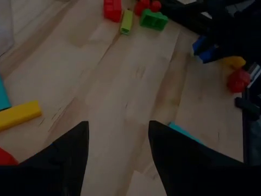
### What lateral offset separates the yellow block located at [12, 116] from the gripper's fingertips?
left: 0.139 m

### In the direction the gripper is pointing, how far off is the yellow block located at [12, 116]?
roughly 0.125 m

